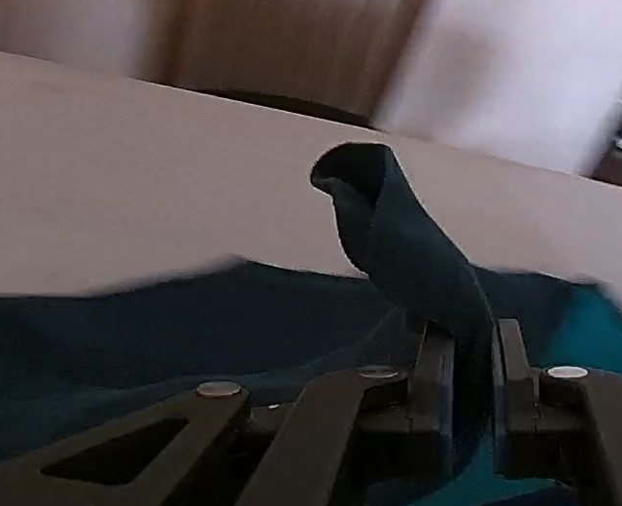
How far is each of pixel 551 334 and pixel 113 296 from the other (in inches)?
11.45

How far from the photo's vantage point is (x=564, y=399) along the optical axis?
10.0 centimetres

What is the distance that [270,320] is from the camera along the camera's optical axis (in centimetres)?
41.7

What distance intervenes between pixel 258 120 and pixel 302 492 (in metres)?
0.520

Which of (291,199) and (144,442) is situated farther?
(291,199)

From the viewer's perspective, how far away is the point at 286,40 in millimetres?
1185

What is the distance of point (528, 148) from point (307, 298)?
46.05 inches

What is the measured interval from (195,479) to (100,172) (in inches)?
16.43

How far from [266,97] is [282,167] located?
740mm

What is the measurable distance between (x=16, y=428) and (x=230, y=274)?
16.8 centimetres

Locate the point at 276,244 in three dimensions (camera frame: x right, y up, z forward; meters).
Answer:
(-0.022, 0.005, 0.471)

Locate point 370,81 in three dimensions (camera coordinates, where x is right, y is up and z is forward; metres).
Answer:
(0.102, 0.303, 1.262)

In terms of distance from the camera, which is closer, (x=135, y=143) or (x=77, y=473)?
(x=77, y=473)

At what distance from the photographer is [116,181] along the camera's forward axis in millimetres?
468

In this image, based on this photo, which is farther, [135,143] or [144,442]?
[135,143]

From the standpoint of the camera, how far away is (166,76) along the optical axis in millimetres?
1200

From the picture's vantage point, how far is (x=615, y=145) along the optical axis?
8.589 feet

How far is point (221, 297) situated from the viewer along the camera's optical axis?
41.9 centimetres

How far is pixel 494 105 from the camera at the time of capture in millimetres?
1394

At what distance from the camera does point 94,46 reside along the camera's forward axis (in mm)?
1185

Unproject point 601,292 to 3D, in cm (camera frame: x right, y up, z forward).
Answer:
(21.0, -3.2, 50.2)
